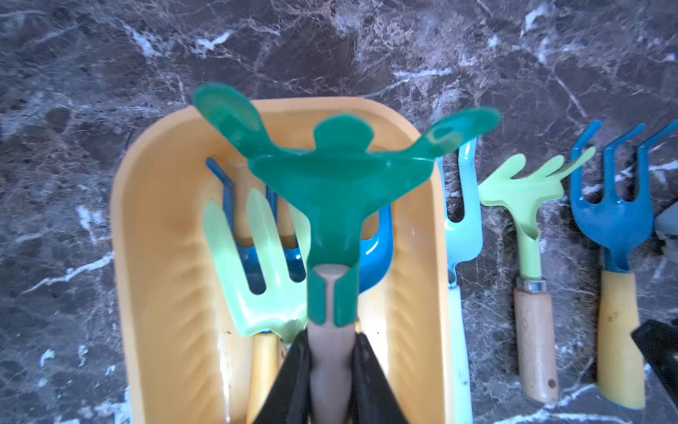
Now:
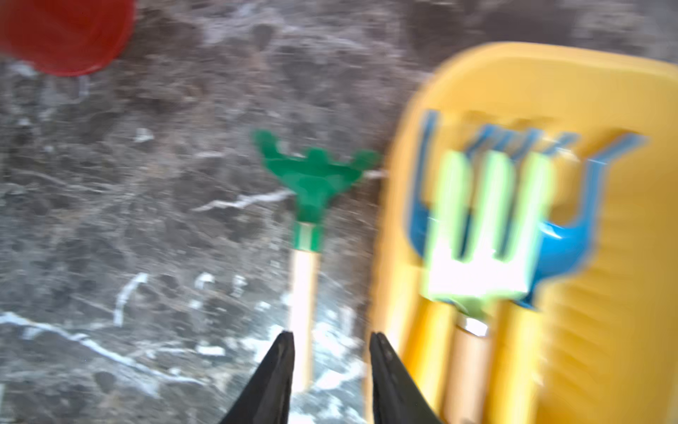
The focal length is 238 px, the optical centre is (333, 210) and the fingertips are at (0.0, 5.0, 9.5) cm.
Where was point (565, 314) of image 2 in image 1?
[395, 318]
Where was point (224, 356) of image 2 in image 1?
out of view
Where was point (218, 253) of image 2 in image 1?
[55, 328]
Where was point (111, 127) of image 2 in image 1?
out of view
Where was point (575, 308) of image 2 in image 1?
[398, 311]
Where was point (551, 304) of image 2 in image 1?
[389, 309]
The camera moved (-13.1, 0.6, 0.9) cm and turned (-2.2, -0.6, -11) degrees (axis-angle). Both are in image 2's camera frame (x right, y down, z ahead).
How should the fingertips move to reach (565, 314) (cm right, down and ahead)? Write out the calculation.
Match in image 1: (395, 318)
Lens distortion: small
Without the rotation = (395, 318) rotated by (2.2, 0.6, 11) degrees = (376, 317)
Parallax in x = 376 − 565 = -189 px
Pixels from centre = 376 − 333 = 43 px
Depth = (focal length × move right − pixels from centre × move ahead) ÷ parallax = (238 × (-13.1) − 43 × 0.9) ÷ (-189) = (-3117.8 − 38.7) ÷ (-189) = -3156.5 ÷ (-189) = 16.7 cm
Right of the camera ≈ 16.4 cm
Down from the camera ≈ 6.8 cm
Offset = (right, down, depth) − fingertips = (16.4, 6.8, 16.7) − (0.0, 5.0, 9.5) = (16.4, 1.8, 7.2) cm
If I closed now, would that point be between the fingertips? no
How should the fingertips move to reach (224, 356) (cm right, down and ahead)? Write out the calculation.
Match in image 1: out of view, so can't triangulate
Depth by eye ≈ 17.4 cm
Right of the camera ≈ -8.0 cm
Down from the camera ≈ 10.0 cm
Offset = (right, down, depth) − fingertips = (-8.0, 10.0, 17.4) − (0.0, 5.0, 9.5) = (-8.0, 5.0, 7.9) cm
If I closed now, would that point be between the fingertips? no
